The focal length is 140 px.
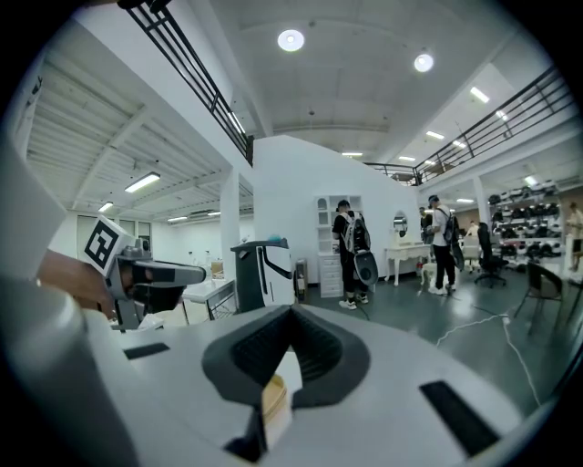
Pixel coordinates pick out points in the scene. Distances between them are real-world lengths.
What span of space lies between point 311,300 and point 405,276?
2.34 metres

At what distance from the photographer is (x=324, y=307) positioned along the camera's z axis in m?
1.90

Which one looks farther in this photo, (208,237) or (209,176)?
(208,237)

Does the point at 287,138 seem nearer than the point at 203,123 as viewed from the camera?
No

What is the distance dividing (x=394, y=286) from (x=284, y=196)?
9.481 feet

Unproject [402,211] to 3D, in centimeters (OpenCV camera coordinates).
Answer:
(253.0, -57.4, 267.2)

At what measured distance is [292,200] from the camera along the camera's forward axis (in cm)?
281.8

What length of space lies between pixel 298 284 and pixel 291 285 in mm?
562

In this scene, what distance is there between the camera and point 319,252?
2617 mm

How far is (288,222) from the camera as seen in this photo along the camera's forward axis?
2824 millimetres

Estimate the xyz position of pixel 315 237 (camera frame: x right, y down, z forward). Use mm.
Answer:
(447, 33, 2668)

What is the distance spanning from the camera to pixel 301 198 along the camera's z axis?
2.80 m

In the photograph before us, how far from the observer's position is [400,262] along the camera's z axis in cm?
260.4

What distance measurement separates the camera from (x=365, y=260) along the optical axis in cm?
174.3

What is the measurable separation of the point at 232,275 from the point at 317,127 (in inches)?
256.12

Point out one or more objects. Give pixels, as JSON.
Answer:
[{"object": "tan container", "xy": [272, 396]}]

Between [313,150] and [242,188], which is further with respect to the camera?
[242,188]

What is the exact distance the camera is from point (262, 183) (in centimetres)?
290.8
